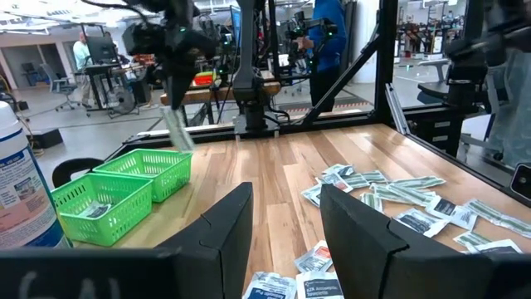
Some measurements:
[request] Which direction along the image's vertical axis must the gripper shift to point at the white packet @ <270, 286>?
[reply] down
[request] What lateral correction lines the TCP up with the white packet @ <270, 286>?
[reply] 7 millimetres to the left
[request] how far forward must the claw go to be level with the white packet @ <270, 286>
[reply] ~128 millimetres
